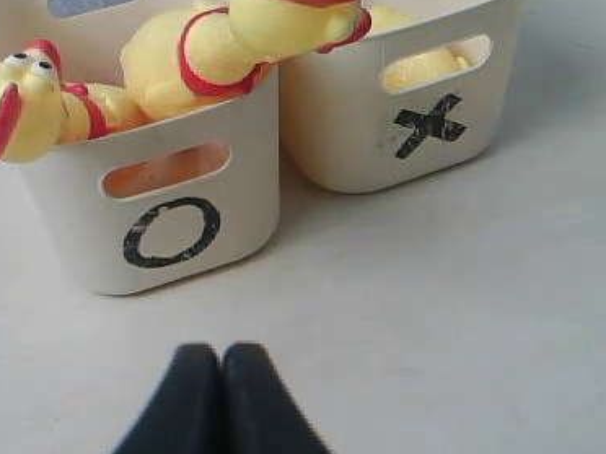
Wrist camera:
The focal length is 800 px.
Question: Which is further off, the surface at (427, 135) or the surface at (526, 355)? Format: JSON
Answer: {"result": "surface at (427, 135)"}

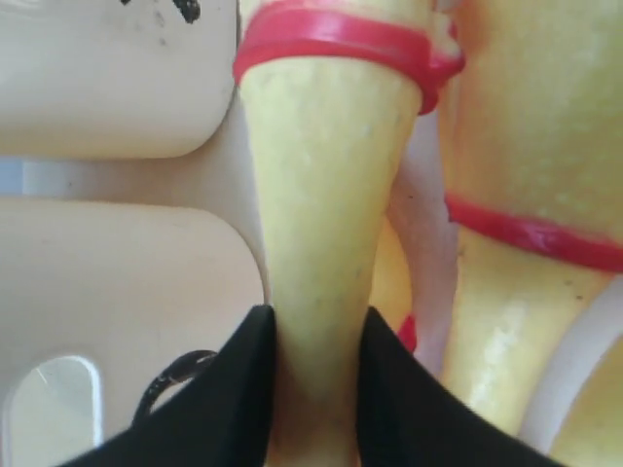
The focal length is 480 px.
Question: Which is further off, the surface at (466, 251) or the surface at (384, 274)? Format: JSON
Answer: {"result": "surface at (384, 274)"}

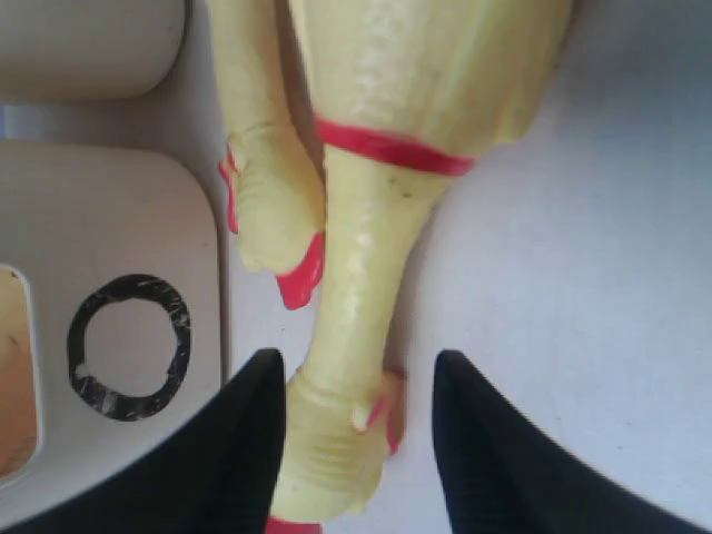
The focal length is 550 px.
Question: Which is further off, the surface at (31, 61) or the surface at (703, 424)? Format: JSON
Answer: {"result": "surface at (31, 61)"}

